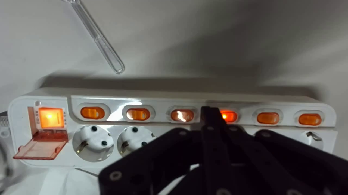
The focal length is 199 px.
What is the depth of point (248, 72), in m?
0.217
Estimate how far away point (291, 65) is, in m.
0.217
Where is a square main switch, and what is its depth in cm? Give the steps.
Location: (51, 118)
Edge pixels: (39, 118), (63, 118)
Size in pixels = 63 - 39 = 24 px
Physical size: about 2.3 cm
Depth = focal length * physical size / size in pixels = 199 * 2.3 / 24 = 19.1 cm
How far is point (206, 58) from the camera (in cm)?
21.1
